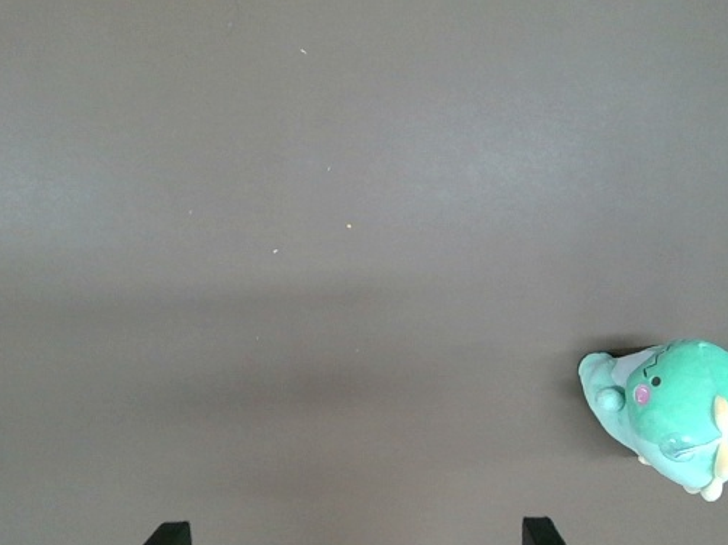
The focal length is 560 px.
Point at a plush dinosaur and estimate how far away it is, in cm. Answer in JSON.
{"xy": [677, 413], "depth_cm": 44.5}
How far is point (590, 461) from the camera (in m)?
0.63
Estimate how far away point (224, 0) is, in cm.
55.4
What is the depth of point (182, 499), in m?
0.66
